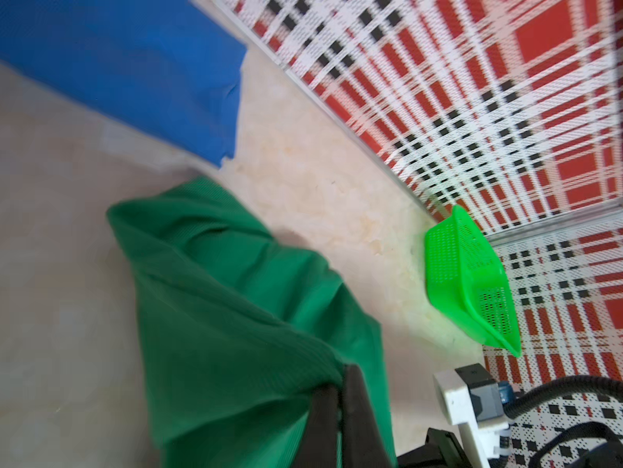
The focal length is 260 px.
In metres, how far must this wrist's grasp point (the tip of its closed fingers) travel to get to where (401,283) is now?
0.462

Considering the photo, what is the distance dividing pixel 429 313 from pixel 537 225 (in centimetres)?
52.0

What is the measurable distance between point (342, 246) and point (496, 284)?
62.5cm

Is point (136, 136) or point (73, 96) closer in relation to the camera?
point (73, 96)

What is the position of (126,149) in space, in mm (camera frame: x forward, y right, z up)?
(258, -167, 73)

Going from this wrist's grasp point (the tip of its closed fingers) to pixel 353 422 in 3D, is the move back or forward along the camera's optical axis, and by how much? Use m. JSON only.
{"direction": "back", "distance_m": 0.027}

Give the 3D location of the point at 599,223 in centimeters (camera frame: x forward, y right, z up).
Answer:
(65.3, 80.8, 2.8)

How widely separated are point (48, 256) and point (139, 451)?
14.7 centimetres

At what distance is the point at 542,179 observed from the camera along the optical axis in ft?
2.045

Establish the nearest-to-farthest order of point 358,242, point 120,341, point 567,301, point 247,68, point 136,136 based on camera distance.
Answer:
1. point 120,341
2. point 136,136
3. point 247,68
4. point 358,242
5. point 567,301

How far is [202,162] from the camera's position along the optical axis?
0.305m

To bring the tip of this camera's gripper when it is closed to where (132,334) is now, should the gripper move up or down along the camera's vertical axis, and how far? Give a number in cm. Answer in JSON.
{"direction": "down", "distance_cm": 2.4}

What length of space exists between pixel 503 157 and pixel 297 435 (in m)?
0.727

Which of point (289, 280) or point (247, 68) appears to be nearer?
point (289, 280)

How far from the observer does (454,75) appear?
18.46 inches

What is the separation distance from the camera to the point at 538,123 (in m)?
0.508

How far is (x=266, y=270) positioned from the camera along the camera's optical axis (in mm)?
285

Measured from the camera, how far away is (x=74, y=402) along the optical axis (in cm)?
19.5

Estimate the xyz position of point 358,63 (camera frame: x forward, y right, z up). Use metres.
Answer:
(0.487, 0.090, 0.301)

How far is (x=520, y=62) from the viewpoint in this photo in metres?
0.425

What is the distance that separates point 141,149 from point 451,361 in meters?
0.671

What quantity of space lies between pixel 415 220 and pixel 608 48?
0.430 meters

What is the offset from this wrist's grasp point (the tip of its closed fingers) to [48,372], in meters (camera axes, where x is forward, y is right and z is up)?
(0.098, -0.180, -0.034)

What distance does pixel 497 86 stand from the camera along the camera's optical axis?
0.467 m

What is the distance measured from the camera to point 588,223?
66.9 centimetres

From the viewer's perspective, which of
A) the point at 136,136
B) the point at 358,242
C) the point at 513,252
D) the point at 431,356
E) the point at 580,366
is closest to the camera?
the point at 136,136

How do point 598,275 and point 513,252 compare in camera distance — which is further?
point 513,252
